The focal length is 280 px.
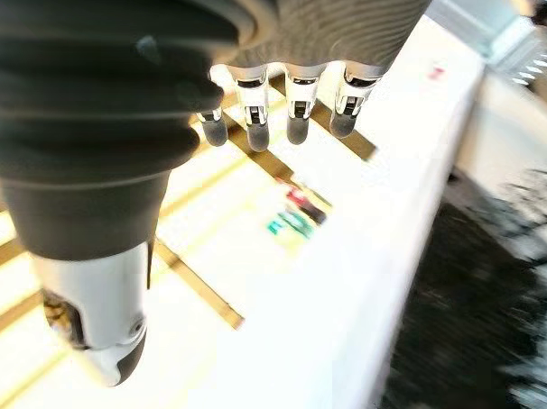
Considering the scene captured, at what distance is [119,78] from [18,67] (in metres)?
0.015

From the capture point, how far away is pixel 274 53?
86 millimetres

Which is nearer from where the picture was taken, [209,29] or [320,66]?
[209,29]

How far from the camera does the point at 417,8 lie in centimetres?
8.0

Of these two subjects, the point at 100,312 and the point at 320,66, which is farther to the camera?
the point at 320,66

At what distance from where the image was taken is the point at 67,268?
0.059 m

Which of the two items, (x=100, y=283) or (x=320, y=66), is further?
(x=320, y=66)

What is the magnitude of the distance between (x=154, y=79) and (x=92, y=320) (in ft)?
0.187

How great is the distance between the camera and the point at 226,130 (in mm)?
170

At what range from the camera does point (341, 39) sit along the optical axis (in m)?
0.083

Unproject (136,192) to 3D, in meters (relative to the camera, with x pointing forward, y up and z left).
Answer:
(0.061, 0.003, 0.030)

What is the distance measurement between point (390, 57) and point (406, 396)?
21.2 centimetres

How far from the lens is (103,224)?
58 millimetres

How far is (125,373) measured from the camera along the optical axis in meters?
0.079

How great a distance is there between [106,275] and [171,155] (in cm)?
3.2

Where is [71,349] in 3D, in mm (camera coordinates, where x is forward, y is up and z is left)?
(67, -36, 50)

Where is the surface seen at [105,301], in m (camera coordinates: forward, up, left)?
(0.067, -0.023, 0.041)

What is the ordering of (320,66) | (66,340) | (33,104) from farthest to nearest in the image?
(320,66)
(66,340)
(33,104)

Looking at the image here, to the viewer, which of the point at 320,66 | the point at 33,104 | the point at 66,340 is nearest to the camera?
the point at 33,104

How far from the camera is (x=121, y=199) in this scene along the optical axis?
0.193 feet

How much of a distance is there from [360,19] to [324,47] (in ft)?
0.039

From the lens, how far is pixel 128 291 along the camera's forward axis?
7.1cm
